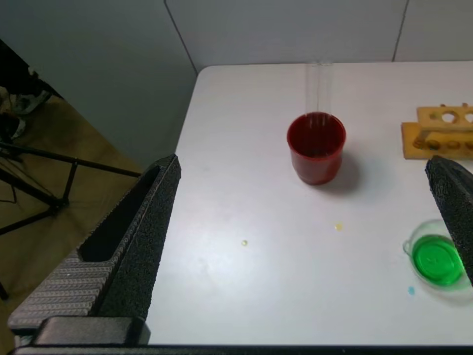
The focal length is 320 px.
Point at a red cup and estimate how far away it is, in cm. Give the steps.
Position in the image: (316, 133)
Opposite edges: (316, 112), (316, 184)
Apparent size = 184 - 112 = 72 px
Actual size ~ 10.8 cm
Depth = focal length * actual size / apparent size = 320 * 10.8 / 72 = 48.0 cm
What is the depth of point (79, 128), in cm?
174.9
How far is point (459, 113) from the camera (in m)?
0.441
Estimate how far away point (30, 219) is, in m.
1.346
